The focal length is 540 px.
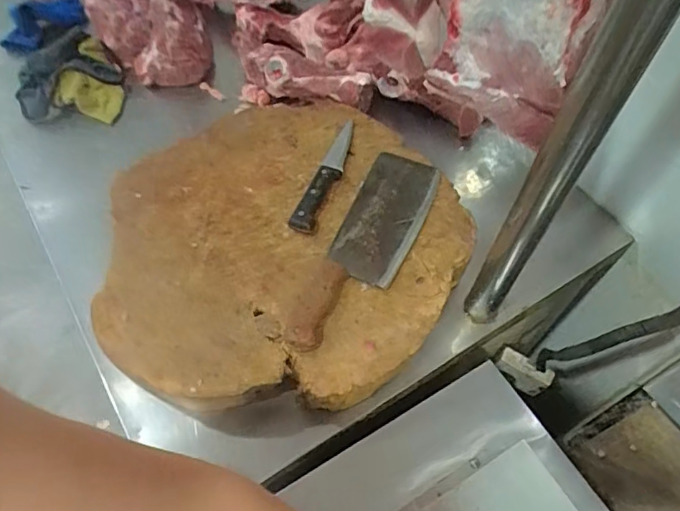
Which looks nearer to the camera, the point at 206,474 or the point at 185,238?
the point at 206,474

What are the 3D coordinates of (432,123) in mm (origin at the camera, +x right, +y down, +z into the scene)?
(178, -252, 1027)

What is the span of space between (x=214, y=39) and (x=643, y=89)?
83.5 centimetres

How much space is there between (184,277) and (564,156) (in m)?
0.493

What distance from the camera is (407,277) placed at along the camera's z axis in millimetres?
731

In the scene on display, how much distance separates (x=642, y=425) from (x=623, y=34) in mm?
491

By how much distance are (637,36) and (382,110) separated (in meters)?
0.625

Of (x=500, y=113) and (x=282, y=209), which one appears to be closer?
(x=500, y=113)

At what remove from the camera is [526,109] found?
56.7 cm

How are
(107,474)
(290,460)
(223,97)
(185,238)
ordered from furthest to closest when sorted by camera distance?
(223,97), (185,238), (290,460), (107,474)

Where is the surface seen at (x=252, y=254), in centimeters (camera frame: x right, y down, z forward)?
(-12.3, -0.2, 75.2)

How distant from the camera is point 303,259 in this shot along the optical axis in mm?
747

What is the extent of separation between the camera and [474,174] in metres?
1.049

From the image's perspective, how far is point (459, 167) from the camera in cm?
103.7

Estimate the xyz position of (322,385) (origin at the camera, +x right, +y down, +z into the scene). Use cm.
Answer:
(-2.1, 15.4, 63.9)

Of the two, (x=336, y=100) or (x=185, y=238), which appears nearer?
(x=185, y=238)

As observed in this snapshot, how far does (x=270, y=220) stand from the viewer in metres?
0.784

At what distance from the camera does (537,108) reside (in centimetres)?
55.5

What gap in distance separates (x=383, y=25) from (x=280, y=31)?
502mm

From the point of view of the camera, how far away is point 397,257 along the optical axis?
29.18 inches

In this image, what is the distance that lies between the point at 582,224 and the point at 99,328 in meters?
0.799

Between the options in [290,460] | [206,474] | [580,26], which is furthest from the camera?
[290,460]

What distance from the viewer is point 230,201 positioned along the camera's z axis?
31.53 inches
